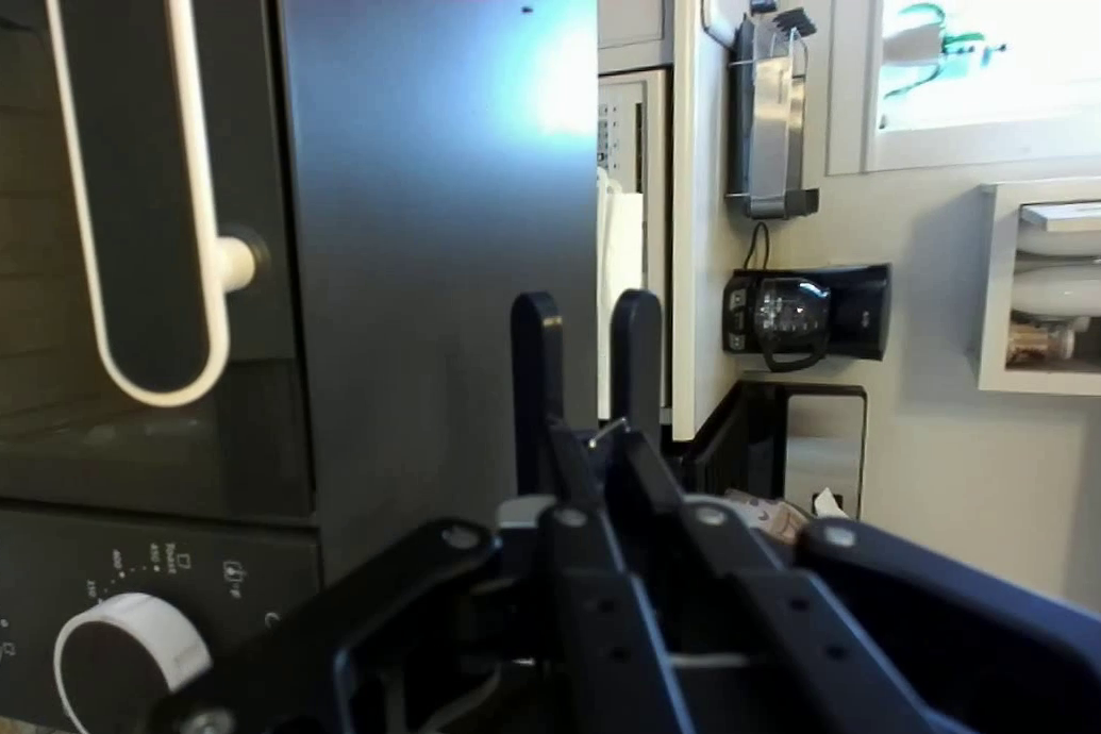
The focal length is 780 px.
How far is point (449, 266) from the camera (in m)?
0.229
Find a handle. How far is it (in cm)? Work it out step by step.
Location: (166, 267)
Edges: (77, 208), (212, 187)
Apparent size = √((212 − 77)² + (208 − 187)²) = 137 px
Actual size ≈ 2.5 cm
Distance from the camera = focal length × actual size ÷ apparent size = 780 × 2.5 ÷ 137 = 14.2 cm
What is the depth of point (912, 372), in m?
1.698
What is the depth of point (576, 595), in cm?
9.9
